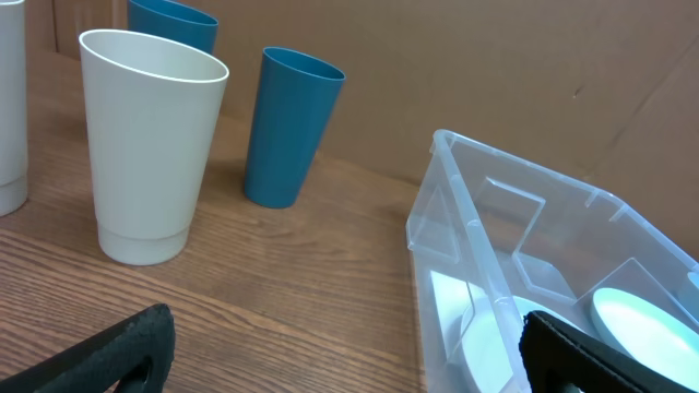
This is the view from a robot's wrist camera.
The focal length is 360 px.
Does the blue cup at (301, 82) sit on the left-hand side of the gripper in this picture? (Y/N)

Y

In the approach direction, what's the distance between the fingertips and the blue cup at (301, 82)? No need to be exact.

~28 centimetres

Is the blue cup at (301, 82) higher or lower than the gripper's aim point in the wrist camera, and by what distance? No need to be exact.

2 centimetres up

